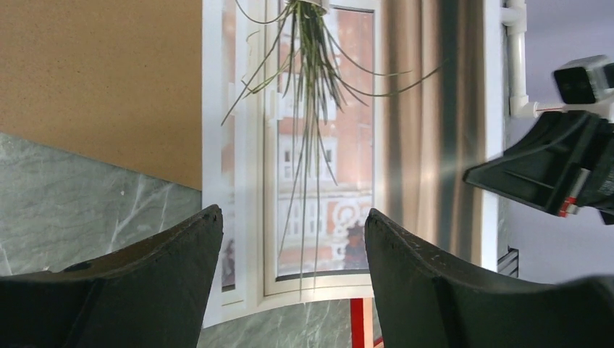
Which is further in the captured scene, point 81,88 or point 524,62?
point 524,62

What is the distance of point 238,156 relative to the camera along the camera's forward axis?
0.267 meters

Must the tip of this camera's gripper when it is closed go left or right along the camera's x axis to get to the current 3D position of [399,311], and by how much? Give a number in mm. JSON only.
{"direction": "right", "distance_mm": 34}

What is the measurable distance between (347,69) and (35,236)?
0.960 feet

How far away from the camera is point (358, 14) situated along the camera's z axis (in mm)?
326

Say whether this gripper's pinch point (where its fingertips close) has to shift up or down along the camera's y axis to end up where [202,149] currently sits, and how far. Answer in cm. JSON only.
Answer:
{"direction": "up", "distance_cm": 3.8}

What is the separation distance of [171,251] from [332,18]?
29.9 cm

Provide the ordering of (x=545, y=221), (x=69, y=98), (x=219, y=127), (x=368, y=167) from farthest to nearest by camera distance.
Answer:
1. (x=545, y=221)
2. (x=368, y=167)
3. (x=219, y=127)
4. (x=69, y=98)

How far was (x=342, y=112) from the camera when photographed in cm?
33.1

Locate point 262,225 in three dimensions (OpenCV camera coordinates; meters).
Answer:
(-0.040, 0.045, 0.289)

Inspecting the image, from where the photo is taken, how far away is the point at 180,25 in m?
0.231

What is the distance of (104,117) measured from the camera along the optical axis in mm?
204

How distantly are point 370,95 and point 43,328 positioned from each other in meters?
0.330

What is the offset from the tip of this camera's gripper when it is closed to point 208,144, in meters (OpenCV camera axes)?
(-0.072, -0.043, 0.101)

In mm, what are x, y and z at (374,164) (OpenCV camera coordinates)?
(76, -12, 349)

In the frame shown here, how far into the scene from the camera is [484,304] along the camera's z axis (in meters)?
0.050

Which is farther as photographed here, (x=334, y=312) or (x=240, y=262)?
(x=334, y=312)

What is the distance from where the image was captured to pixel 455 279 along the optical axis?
68 mm

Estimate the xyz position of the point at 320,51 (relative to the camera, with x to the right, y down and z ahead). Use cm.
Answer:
(1.4, -12.6, 31.5)

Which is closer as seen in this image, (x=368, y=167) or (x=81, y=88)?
(x=81, y=88)

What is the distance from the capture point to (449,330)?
6.2 centimetres

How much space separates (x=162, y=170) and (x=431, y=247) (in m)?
0.198

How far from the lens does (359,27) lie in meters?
0.329

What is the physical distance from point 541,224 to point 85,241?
0.845m

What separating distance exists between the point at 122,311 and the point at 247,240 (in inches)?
8.46

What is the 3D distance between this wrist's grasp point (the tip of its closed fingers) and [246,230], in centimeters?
14.2

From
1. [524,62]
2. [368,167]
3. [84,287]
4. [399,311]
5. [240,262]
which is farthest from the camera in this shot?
[524,62]
